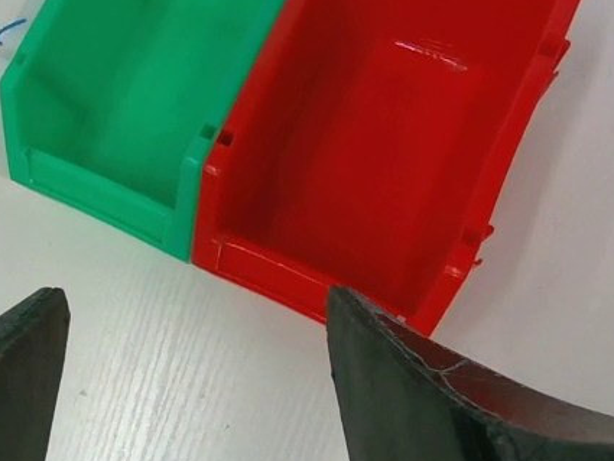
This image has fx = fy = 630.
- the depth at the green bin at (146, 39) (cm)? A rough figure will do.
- Depth: 38 cm.
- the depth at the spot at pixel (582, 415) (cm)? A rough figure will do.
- Depth: 8 cm.
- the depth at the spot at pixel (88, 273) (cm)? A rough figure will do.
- Depth: 35 cm.
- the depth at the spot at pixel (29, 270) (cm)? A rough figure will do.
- Depth: 36 cm.
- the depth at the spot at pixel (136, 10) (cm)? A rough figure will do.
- Depth: 37 cm.
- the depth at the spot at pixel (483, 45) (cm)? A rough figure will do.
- Depth: 34 cm.
